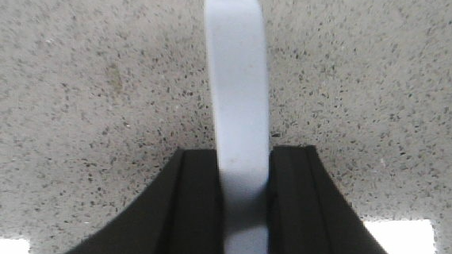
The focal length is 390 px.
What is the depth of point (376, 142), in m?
0.26
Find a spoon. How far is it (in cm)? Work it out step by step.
Pixel: (235, 76)
Edges: (215, 135), (269, 131)
Apparent size = √((269 - 215)² + (135 - 131)²) = 54 px
Physical size ≈ 1.3 cm
Depth = focal length · physical size / apparent size = 390 · 1.3 / 54 = 9.4 cm
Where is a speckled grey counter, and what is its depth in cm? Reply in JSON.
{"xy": [412, 60], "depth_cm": 26.3}
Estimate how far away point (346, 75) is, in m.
0.27
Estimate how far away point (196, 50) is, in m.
0.28
